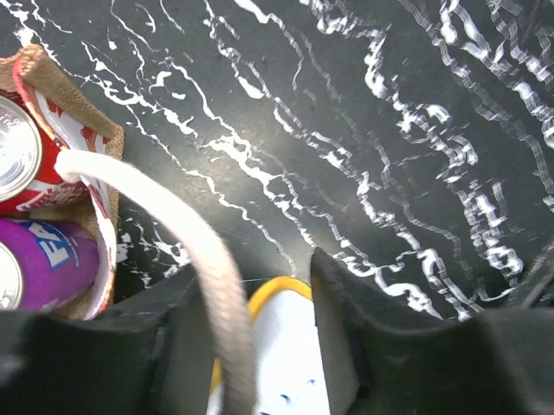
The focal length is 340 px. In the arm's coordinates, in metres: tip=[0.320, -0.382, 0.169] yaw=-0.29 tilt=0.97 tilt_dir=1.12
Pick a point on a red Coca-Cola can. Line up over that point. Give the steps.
Red Coca-Cola can: at (31, 185)
Where the gripper would land: (228, 244)
Error right in the image ≈ -0.113 m
Error up in the image ≈ 0.032 m
Image right, in the arm's axes = (cos(yaw), sin(yaw)) = (cos(-0.29), sin(-0.29)) = (0.958, -0.286)
Image up, in the arm's axes = (-sin(yaw), cos(yaw)) = (0.286, 0.958)
Move = error right × image right + error up × image up = -0.113 × (0.958, -0.286) + 0.032 × (0.286, 0.958) = (-0.099, 0.063) m
Goal = tip + move = (0.320, -0.382) + (-0.099, 0.063) = (0.221, -0.319) m
Distance to move = √((-0.099)² + 0.063²) = 0.117 m
Lined up before moving (within 0.02 m)? 0.117 ≥ 0.02, so no
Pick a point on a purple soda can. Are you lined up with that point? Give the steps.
Purple soda can: at (48, 258)
Where the gripper would land: (228, 244)
Error right in the image ≈ -0.107 m
Error up in the image ≈ -0.006 m
Image right, in the arm's axes = (cos(yaw), sin(yaw)) = (cos(-0.29), sin(-0.29)) = (0.958, -0.286)
Image up, in the arm's axes = (-sin(yaw), cos(yaw)) = (0.286, 0.958)
Move = error right × image right + error up × image up = -0.107 × (0.958, -0.286) + (-0.006) × (0.286, 0.958) = (-0.104, 0.025) m
Goal = tip + move = (0.320, -0.382) + (-0.104, 0.025) = (0.216, -0.357) m
Distance to move = √((-0.104)² + 0.025²) = 0.107 m
Lined up (within 0.02 m)? 0.107 ≥ 0.02, so no
